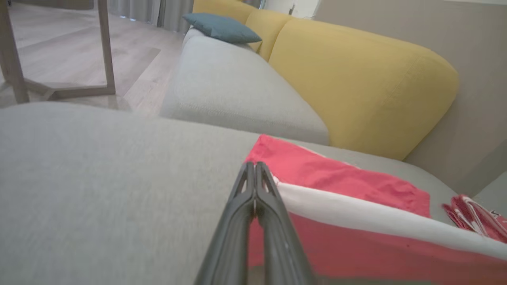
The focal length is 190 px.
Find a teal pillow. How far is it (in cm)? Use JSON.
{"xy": [219, 27], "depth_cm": 138.9}
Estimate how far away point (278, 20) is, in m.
1.48
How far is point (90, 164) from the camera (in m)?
0.22
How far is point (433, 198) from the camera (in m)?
0.42
